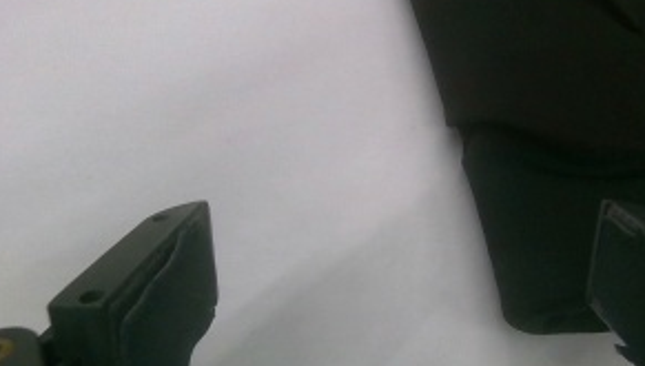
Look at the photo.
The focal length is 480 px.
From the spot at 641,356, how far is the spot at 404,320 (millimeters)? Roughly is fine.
65 mm.

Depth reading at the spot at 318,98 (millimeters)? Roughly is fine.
171 mm.

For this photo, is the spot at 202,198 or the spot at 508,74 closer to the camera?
The spot at 202,198.

